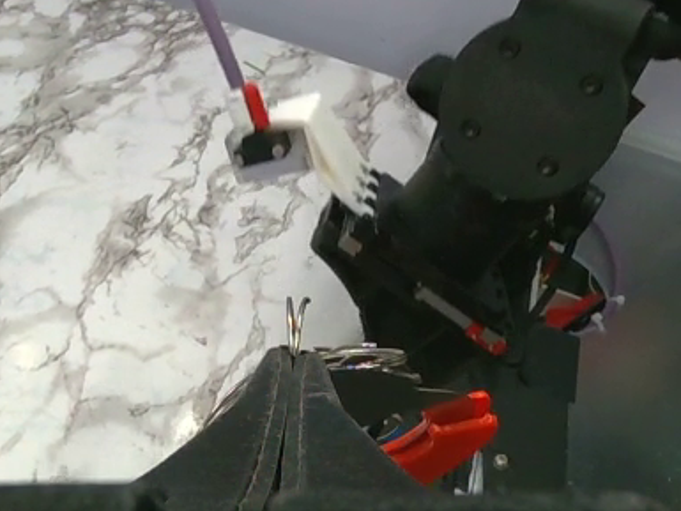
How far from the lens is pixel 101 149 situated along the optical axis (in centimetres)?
60.3

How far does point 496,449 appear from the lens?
472 mm

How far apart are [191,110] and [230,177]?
0.099 m

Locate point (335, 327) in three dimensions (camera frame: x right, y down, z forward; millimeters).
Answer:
(-4, 55, 520)

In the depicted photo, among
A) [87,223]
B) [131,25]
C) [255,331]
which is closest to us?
[255,331]

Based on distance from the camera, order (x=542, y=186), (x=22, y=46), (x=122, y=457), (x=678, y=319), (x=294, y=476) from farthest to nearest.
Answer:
1. (x=22, y=46)
2. (x=678, y=319)
3. (x=122, y=457)
4. (x=542, y=186)
5. (x=294, y=476)

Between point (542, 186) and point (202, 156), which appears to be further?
point (202, 156)

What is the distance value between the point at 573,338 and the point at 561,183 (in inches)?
14.49

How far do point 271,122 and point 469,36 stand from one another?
20.99 inches

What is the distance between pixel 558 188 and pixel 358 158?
0.126m

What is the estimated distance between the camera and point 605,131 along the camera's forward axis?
0.696 feet

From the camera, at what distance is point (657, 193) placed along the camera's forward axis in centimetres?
71.7

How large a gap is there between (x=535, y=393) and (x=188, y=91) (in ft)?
1.415

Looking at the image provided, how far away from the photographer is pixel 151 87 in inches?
26.66

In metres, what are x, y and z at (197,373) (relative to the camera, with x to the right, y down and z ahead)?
(-0.098, 0.081, 0.468)

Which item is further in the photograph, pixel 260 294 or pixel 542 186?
pixel 260 294

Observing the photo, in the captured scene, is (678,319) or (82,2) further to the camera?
(82,2)

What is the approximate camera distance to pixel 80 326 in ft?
1.562

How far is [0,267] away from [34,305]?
44 mm

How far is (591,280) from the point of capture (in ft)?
2.003

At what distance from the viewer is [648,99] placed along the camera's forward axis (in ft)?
2.474

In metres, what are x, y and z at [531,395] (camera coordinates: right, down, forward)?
(0.141, 0.103, 0.510)

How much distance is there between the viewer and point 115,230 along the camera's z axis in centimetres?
54.2
